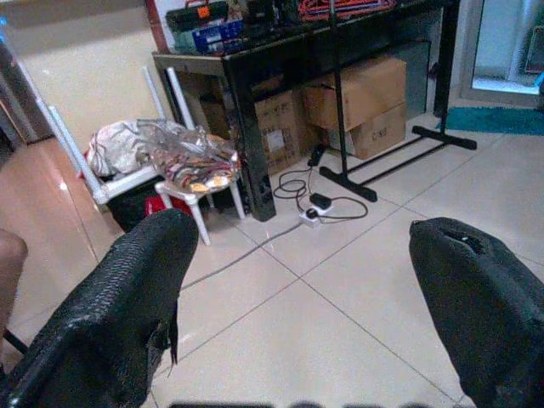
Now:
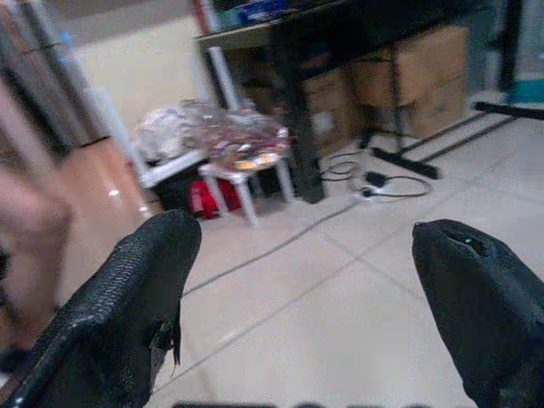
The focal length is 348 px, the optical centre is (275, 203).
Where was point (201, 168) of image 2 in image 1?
[155, 186]
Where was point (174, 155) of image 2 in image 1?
[129, 171]
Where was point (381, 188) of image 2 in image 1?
[324, 210]
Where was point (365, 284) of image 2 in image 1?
[305, 303]
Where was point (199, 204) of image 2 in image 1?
hidden
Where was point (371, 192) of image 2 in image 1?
[316, 214]
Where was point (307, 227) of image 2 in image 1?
[256, 245]
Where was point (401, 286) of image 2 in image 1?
[336, 306]
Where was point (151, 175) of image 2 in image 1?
[105, 190]
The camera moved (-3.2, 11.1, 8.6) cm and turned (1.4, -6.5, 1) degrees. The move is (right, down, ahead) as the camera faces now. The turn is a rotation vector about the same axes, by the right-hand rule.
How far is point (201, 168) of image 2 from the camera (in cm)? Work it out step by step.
In image 1: (155, 186)
Lens distortion: small
With the camera's turn undone = (155, 186) rotated by (-1.4, 6.5, -1) degrees = (198, 197)
Parallax in y = 197 - 168 = 29 px
Pixels from centre = 197 - 203 = -6 px
Depth = (focal length · move down - pixels from centre · move ahead) / parallax = (348 · 11.1 - (-6) · 8.6) / 29 = (3862.8 - (-51.6)) / 29 = 3914.4 / 29 = 135.0 cm
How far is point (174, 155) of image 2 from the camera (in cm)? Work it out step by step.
In image 1: (129, 171)
Lens distortion: small
With the camera's turn undone = (129, 171) rotated by (-1.4, 6.5, -1) degrees = (173, 183)
Parallax in y = 183 - 155 = 28 px
Pixels from centre = 183 - 203 = -20 px
Depth = (focal length · move down - pixels from centre · move ahead) / parallax = (348 · 11.1 - (-20) · 8.6) / 28 = (3862.8 - (-172)) / 28 = 4034.8 / 28 = 144.1 cm
